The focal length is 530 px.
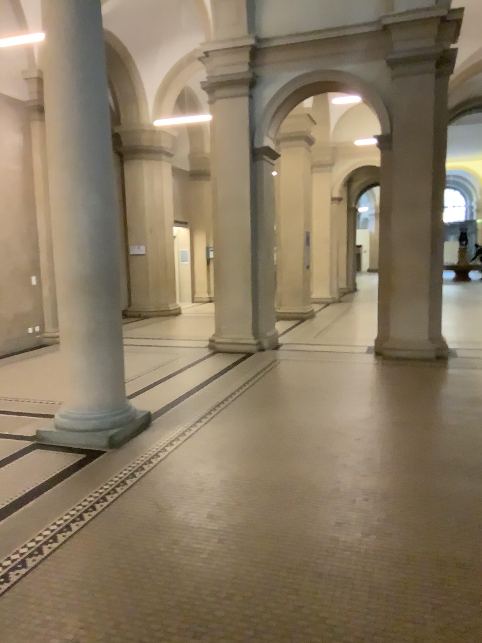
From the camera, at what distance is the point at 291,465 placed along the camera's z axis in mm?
3836

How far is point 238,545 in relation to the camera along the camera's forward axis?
111 inches

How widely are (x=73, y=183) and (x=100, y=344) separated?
1336 millimetres

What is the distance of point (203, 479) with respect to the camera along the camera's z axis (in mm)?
3617

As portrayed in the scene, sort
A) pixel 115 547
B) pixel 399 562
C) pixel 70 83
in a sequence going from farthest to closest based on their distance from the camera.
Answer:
pixel 70 83
pixel 115 547
pixel 399 562

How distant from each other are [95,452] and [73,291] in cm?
133

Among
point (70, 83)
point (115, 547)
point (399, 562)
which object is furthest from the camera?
point (70, 83)

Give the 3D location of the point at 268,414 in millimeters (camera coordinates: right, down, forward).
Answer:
(270, 943, 4973)

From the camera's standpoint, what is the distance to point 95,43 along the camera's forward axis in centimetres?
418

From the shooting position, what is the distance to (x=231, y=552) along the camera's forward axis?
2.74m

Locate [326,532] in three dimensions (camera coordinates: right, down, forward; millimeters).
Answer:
(478, 1206, 2916)

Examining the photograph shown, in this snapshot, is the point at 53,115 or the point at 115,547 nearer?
the point at 115,547

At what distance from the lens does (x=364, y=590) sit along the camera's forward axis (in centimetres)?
243

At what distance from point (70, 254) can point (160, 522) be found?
235 centimetres

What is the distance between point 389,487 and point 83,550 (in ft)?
6.32

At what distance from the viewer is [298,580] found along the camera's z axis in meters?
2.51

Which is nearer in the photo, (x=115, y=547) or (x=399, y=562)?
(x=399, y=562)

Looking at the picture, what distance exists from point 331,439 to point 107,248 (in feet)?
7.96

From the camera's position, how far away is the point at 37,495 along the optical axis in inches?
135

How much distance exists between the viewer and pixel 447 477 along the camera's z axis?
357cm

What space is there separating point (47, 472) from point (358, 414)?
273 cm

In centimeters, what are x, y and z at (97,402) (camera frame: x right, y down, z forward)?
(-122, 75, 453)

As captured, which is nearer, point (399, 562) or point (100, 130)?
point (399, 562)
